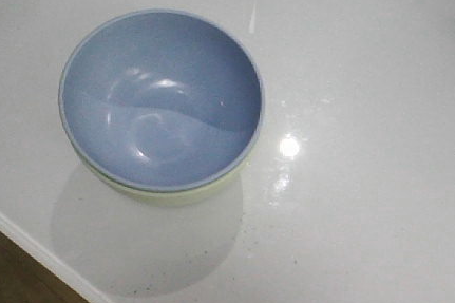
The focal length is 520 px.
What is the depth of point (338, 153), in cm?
41.9
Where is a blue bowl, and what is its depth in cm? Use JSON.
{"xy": [162, 91], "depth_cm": 39.9}
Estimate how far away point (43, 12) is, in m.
0.46
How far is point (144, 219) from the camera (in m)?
0.39
